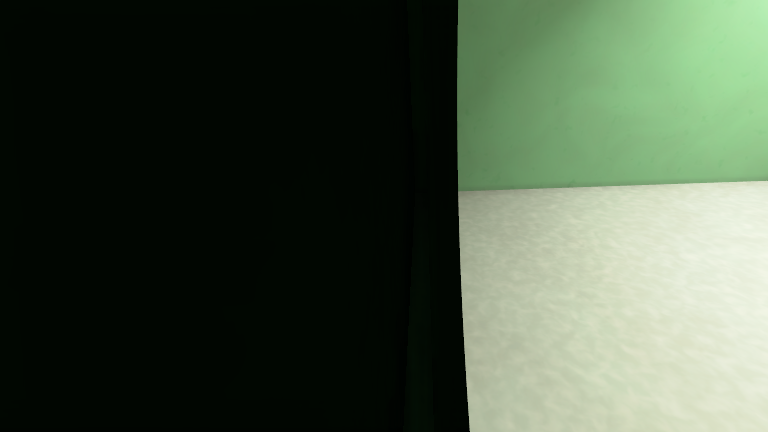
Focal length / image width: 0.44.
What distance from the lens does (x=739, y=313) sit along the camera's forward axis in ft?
3.934

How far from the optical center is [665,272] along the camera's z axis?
4.671 ft

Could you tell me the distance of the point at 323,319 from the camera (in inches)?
10.27

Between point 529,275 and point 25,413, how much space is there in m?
1.575

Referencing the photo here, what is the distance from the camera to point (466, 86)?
6.716 ft

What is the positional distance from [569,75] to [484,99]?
18.42 inches

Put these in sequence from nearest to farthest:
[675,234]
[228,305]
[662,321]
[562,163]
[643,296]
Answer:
[228,305] → [662,321] → [643,296] → [675,234] → [562,163]

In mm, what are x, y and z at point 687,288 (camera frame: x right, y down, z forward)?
(1143, 273, 1330)

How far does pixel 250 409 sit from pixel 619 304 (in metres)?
1.471

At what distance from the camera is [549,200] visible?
82.92 inches

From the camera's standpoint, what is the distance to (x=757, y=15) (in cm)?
176.8

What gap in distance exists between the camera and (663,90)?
195.7 centimetres

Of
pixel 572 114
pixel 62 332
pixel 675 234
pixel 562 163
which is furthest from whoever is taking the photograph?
pixel 562 163

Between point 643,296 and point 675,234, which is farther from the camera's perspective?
point 675,234

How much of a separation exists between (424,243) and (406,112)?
0.645 metres

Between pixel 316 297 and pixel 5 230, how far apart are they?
7.46 inches

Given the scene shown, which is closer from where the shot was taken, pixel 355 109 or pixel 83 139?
pixel 83 139

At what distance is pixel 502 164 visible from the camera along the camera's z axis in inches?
87.77

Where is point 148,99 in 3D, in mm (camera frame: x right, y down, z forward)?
(-67, -33, 101)

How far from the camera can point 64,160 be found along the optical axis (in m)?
0.077

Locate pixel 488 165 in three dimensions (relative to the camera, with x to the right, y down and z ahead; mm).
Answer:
(663, -321, 2241)

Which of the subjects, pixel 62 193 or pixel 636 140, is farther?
pixel 636 140

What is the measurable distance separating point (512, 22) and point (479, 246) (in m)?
1.214
